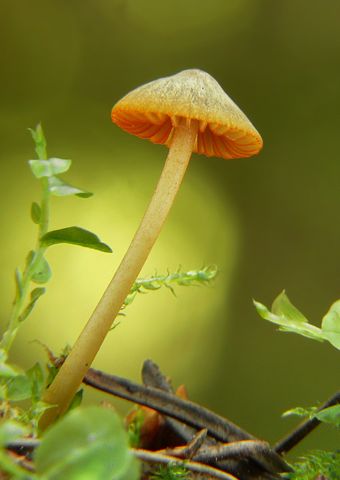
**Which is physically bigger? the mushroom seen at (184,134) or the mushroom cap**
mushroom

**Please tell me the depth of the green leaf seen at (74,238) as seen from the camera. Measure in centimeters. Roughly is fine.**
4

